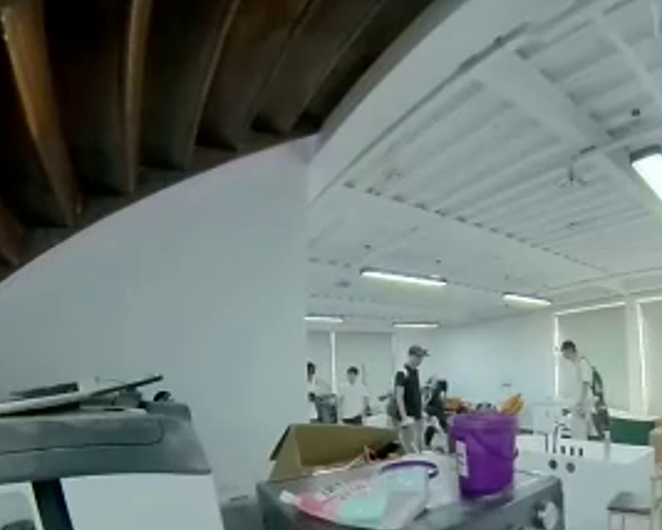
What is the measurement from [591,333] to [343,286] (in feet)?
11.160

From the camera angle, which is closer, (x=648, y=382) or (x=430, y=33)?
(x=430, y=33)

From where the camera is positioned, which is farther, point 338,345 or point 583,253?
point 338,345

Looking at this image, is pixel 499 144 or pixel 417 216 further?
pixel 417 216

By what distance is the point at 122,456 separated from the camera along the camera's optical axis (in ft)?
1.603

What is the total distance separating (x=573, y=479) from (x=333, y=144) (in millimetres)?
3152

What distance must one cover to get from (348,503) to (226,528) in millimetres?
943

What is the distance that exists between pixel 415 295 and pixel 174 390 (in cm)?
368.4

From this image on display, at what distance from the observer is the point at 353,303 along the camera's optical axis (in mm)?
4988

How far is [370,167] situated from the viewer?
2796mm

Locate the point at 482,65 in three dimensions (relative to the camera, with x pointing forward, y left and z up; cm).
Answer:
(144.4, -55.5, 84.8)

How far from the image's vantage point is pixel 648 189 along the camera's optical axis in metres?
2.095

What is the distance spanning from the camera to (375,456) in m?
1.492

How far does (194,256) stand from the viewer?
1857 millimetres

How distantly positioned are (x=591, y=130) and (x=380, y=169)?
145.2cm

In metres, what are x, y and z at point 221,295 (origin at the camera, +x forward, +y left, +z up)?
(1.885, 0.526, -0.137)

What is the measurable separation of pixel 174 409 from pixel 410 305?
449.0 cm

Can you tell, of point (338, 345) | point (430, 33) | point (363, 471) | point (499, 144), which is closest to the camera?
point (363, 471)

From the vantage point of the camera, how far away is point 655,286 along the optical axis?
378.8 centimetres

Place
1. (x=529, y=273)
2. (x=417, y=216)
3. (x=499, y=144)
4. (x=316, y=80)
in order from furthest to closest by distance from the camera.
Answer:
(x=529, y=273) → (x=417, y=216) → (x=499, y=144) → (x=316, y=80)

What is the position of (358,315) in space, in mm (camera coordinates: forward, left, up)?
(4969, -342, -657)

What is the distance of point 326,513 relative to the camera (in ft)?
1.898

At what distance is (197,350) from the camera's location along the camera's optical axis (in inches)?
69.24
